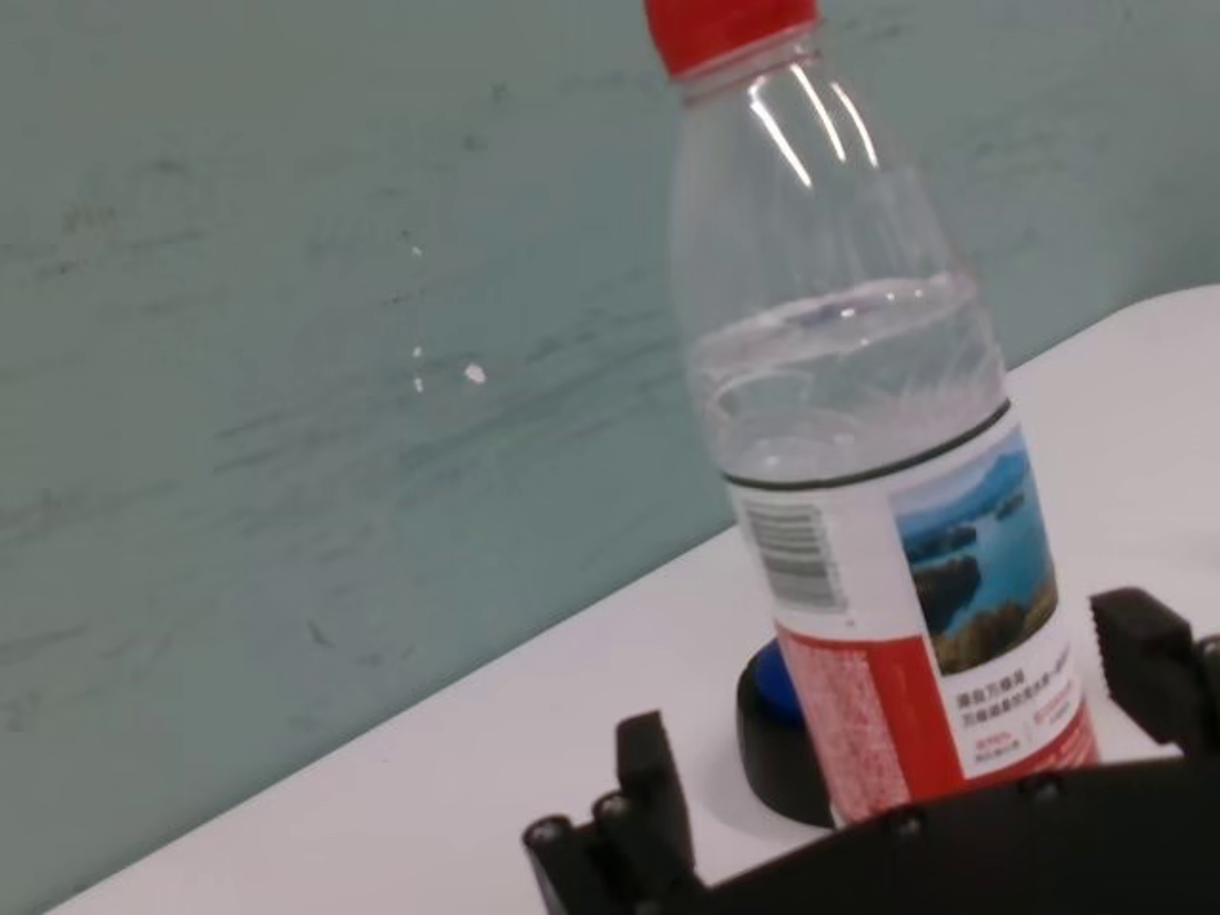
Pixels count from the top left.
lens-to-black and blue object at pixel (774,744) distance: 0.34 meters.
